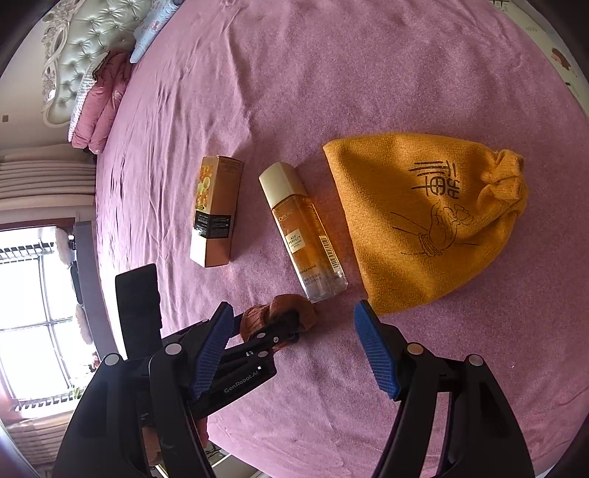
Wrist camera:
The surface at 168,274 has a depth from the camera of 37.7 cm.
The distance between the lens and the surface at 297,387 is 22.0 cm.
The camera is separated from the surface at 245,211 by 24.4 cm.
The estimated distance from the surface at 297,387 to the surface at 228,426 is 27.2 cm.
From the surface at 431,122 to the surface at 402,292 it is 13.1 cm.
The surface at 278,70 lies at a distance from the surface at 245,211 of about 17.4 cm.
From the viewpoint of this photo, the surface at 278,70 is 20.3 cm away.
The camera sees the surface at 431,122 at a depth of 13.1 cm.
